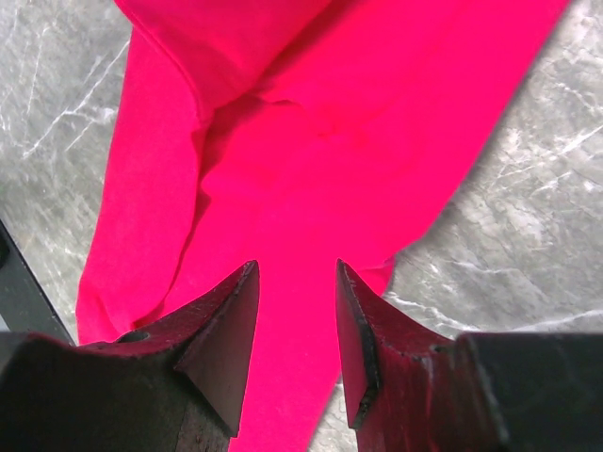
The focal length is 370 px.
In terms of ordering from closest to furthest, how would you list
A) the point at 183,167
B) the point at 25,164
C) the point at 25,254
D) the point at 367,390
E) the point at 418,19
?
the point at 367,390 → the point at 418,19 → the point at 183,167 → the point at 25,164 → the point at 25,254

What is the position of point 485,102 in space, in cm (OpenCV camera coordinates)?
(8.0, -5.5, 16.6)

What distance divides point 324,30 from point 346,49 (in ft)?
0.051

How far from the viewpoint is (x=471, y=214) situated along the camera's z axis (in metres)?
0.189

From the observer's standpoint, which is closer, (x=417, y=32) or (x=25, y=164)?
(x=417, y=32)

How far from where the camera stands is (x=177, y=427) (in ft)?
0.218

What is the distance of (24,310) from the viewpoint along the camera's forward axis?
0.476 metres

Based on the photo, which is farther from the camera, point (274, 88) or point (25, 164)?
point (25, 164)

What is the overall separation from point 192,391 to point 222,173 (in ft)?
0.644

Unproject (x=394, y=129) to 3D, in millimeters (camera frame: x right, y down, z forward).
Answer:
(43, -48, 187)

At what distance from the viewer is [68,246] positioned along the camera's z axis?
1.293 ft

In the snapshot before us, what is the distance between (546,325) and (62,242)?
0.442m

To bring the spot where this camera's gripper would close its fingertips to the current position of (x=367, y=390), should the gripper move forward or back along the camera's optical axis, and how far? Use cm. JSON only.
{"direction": "back", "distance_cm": 8.3}

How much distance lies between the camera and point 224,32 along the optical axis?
0.184 meters

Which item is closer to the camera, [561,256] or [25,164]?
[561,256]

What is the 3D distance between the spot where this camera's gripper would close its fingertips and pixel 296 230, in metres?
0.069

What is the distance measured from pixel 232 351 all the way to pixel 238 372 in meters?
0.014

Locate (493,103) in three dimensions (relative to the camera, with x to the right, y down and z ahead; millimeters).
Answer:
(83, -54, 165)

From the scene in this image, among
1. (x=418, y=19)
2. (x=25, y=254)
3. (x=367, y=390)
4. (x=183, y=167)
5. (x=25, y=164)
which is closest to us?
(x=367, y=390)

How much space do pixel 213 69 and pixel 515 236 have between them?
17.8 centimetres

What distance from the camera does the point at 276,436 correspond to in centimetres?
28.4

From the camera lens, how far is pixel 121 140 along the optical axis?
301mm

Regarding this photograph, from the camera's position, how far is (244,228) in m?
0.255

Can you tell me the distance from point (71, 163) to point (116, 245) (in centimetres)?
10.3

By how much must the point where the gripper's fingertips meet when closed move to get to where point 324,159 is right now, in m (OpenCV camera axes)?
(0.014, -0.053, 0.047)

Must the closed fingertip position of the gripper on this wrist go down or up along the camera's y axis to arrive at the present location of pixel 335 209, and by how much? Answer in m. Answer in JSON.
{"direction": "up", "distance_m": 0.026}

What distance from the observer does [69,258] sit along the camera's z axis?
39.8 cm
